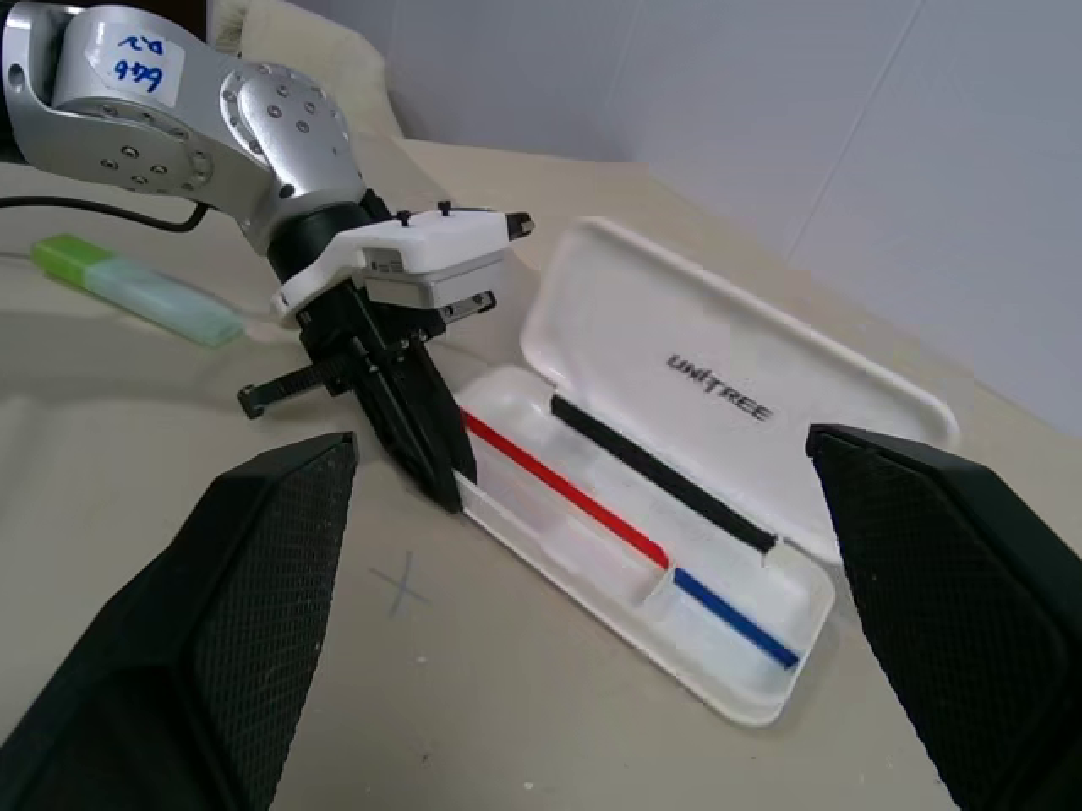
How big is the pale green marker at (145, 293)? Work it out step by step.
Actual size ~ 10.8 cm
Edge pixels: (35, 245), (238, 334)
Size in pixels = sqrt((238 - 35)**2 + (334 - 245)**2) = 222 px
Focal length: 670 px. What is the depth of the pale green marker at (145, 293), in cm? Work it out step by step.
Distance from the camera = focal length * actual size / size in pixels = 670 * 10.8 / 222 = 32.6 cm
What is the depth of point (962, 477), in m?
0.072
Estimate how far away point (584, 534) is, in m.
0.298
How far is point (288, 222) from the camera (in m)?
0.277
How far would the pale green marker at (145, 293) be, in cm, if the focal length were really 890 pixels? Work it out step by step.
Distance from the camera = focal length * actual size / size in pixels = 890 * 10.8 / 222 = 43.3 cm
